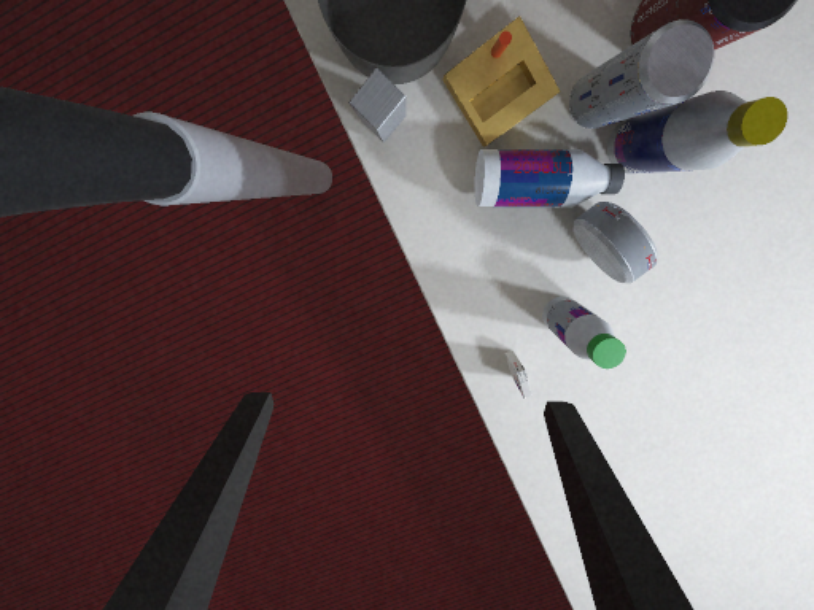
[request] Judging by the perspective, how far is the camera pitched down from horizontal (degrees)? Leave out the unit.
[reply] 73
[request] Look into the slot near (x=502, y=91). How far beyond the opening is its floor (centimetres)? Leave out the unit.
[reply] 1.6
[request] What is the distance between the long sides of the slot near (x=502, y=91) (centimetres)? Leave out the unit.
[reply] 2.5
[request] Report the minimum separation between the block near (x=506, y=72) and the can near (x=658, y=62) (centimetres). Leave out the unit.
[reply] 1.5
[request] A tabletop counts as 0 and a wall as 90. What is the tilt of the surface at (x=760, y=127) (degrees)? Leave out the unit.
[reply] 0
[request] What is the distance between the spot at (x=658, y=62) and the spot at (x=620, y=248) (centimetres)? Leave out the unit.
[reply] 14.8
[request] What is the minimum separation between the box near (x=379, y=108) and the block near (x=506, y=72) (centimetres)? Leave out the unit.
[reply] 5.0
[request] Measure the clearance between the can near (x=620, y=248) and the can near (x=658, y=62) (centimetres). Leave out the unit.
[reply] 7.1
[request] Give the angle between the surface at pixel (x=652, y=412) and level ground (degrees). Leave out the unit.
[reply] 0
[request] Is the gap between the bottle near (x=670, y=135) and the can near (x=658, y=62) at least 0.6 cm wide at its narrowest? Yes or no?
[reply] Yes
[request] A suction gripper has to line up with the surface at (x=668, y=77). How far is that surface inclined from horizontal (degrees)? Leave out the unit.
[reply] 0
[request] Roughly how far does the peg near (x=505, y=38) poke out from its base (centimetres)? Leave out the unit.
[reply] 3.6
